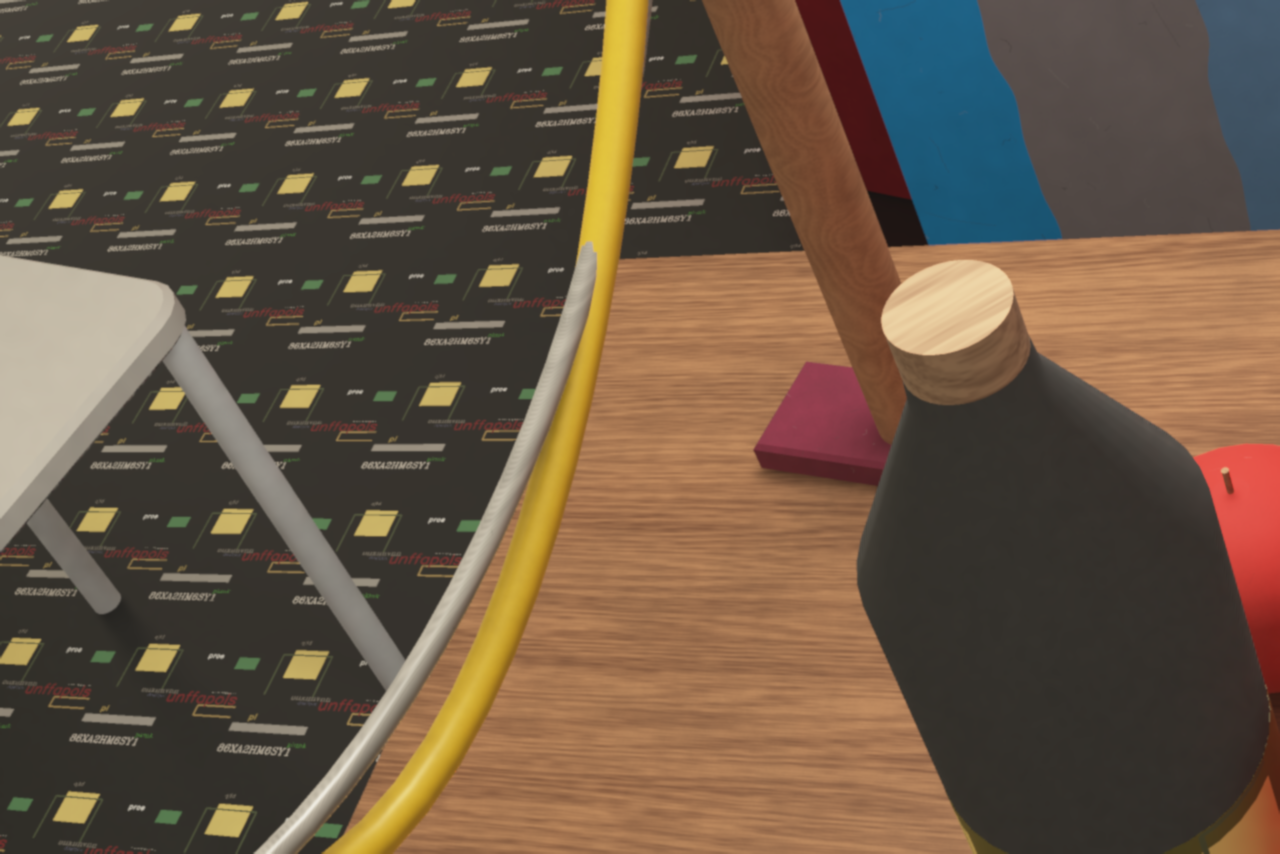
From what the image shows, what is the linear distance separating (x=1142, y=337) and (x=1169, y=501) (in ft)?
1.329

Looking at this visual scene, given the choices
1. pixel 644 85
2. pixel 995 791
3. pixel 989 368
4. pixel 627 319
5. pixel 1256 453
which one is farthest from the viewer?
pixel 644 85

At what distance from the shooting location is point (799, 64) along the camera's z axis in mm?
809

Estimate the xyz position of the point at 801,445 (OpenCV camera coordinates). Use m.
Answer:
(0.064, 0.007, 0.951)

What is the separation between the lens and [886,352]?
895mm

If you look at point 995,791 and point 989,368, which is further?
point 995,791

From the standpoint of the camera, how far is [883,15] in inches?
54.47

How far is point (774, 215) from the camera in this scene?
2329 mm

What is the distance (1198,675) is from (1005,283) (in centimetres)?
11.2

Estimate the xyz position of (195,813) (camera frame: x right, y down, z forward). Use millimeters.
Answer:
(-380, 330, 2036)

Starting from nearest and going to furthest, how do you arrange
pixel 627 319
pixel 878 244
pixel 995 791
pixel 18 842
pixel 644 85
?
pixel 995 791, pixel 878 244, pixel 627 319, pixel 18 842, pixel 644 85

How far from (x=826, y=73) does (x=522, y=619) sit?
1.537m

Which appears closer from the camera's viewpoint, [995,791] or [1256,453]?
[995,791]

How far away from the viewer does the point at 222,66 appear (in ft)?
9.561

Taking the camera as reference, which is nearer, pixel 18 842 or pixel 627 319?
pixel 627 319

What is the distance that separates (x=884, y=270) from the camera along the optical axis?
87.5 cm

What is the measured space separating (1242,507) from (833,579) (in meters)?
0.193

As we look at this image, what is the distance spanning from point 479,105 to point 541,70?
80 mm

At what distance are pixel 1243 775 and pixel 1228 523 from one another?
0.181m

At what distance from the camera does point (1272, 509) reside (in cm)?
76.4

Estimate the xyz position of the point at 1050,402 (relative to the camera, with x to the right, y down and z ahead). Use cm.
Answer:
(9.2, -0.6, 53.7)

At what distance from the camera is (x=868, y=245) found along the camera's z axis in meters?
0.864

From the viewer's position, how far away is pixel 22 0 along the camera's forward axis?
323.1 cm
